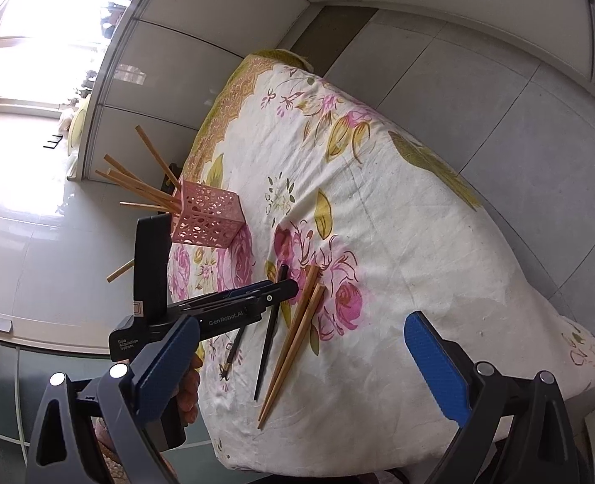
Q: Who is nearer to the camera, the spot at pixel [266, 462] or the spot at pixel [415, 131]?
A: the spot at pixel [266, 462]
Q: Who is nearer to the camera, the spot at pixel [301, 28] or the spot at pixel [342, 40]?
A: the spot at pixel [342, 40]
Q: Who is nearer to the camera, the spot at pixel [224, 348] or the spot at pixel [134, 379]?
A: the spot at pixel [134, 379]
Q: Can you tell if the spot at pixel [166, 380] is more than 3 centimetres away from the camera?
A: yes
